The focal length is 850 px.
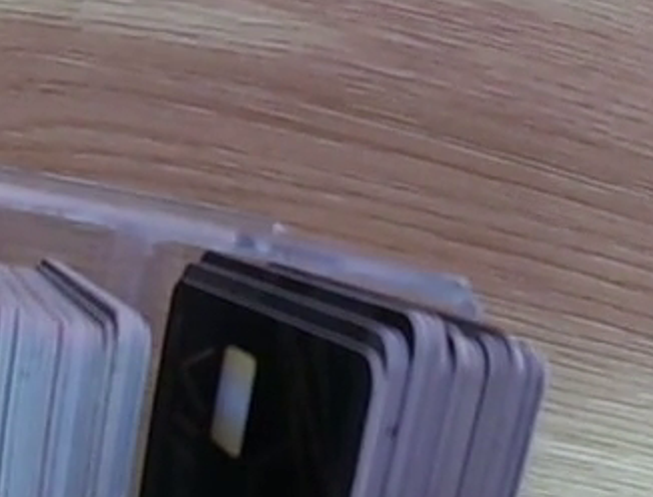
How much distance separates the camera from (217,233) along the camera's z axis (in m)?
0.14

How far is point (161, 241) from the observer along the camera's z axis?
0.14 m

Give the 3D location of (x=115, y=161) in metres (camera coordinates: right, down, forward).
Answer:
(-0.037, -0.016, 0.145)

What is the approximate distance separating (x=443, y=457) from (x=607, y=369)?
90 mm

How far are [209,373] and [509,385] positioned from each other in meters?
0.04

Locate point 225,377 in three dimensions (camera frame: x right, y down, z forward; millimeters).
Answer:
(-11, 14, 90)

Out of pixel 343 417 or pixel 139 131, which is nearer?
pixel 343 417

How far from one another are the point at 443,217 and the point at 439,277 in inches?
0.43

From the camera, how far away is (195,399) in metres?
0.10

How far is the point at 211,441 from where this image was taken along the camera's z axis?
0.298 feet

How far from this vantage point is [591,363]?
14.6 centimetres

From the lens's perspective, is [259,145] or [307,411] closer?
[307,411]

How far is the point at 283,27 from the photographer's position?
14.5 centimetres

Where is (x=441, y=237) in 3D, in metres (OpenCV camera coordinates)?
(0.020, -0.002, 0.145)

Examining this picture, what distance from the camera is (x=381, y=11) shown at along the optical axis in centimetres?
14.5

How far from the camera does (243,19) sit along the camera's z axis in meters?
0.14

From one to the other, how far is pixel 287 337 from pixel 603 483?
0.09 metres

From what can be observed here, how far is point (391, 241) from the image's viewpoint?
14.5 cm

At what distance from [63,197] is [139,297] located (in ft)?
0.07
